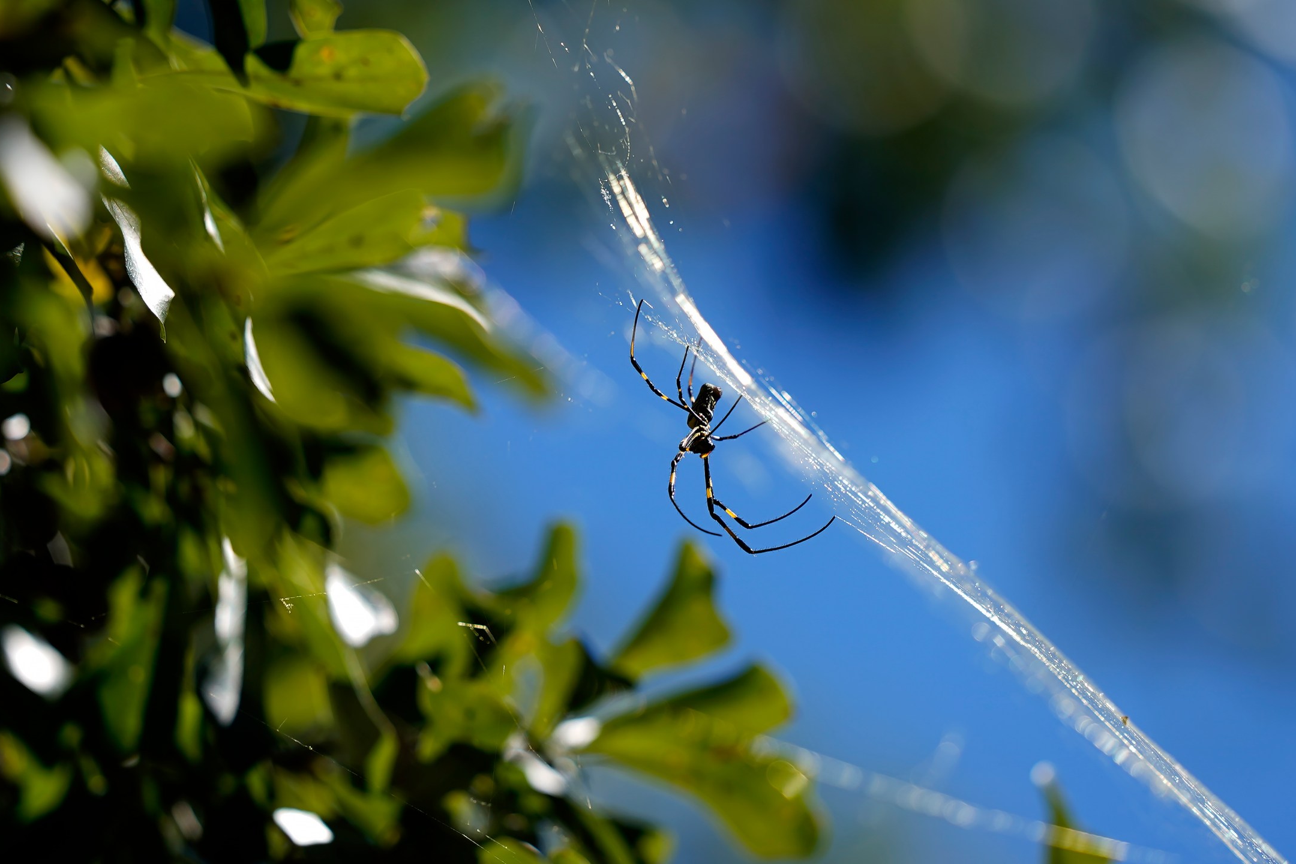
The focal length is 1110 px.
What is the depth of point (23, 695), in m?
0.251
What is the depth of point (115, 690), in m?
0.261
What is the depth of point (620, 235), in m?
0.431
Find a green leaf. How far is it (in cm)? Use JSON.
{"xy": [399, 163], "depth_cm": 31.6}
